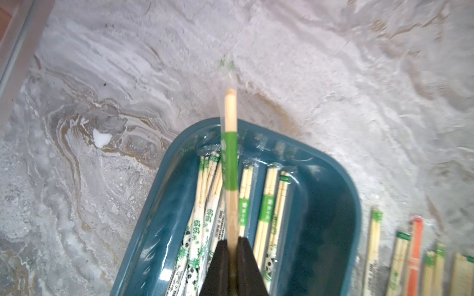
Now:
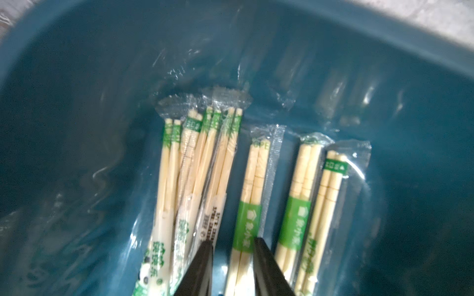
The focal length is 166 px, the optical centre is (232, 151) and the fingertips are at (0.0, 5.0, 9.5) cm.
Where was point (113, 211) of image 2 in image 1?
[172, 204]
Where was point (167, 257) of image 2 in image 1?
[201, 229]
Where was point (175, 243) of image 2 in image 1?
[205, 222]
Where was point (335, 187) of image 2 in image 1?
[284, 188]
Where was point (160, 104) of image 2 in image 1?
[199, 150]
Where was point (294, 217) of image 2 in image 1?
[266, 205]
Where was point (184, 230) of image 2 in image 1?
[210, 215]
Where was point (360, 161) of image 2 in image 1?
[295, 175]
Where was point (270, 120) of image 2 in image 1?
[253, 156]
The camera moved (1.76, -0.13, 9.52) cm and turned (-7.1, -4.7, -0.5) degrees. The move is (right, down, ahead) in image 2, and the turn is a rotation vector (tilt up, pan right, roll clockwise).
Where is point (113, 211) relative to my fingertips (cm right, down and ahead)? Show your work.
Match in image 1: (172, 204)
Lens distortion: small
Without the rotation = (172, 204) rotated by (7.1, 4.7, 0.5) degrees = (188, 181)
Shift in x = 188 - 113 = 75 px
Pixels from centre = 188 - 232 = -44 px
Depth = (focal length · move right - pixels from centre · move ahead) / shift = (166 · 1.76 - (-44) · 9.52) / 75 = (292.16 - (-418.88)) / 75 = 711.04 / 75 = 9.5 cm
Right of the camera ≈ -6.8 cm
Down from the camera ≈ 3.2 cm
Offset = (right, down, depth) - fingertips = (-6.8, 3.2, 9.5) - (0.0, 5.0, 9.5) = (-6.8, -1.8, 0.0) cm
If I closed now, would that point be between the fingertips? no
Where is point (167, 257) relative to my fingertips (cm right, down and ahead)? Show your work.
Match in image 1: (201, 229)
Lens distortion: small
Without the rotation = (201, 229) rotated by (7.1, 4.7, 0.5) degrees = (216, 204)
Shift in y = 204 - 257 = -53 px
Pixels from centre = 204 - 151 = 53 px
Depth = (focal length · move down - pixels from centre · move ahead) / shift = (166 · (-0.13) - 53 · 9.52) / (-53) = (-21.58 - 504.56) / (-53) = -526.14 / (-53) = 9.9 cm
Right of the camera ≈ -3.9 cm
Down from the camera ≈ 6.0 cm
Offset = (right, down, depth) - fingertips = (-3.9, 6.0, 9.9) - (0.0, 5.0, 9.5) = (-3.9, 1.0, 0.4) cm
If I closed now, would that point be between the fingertips? maybe
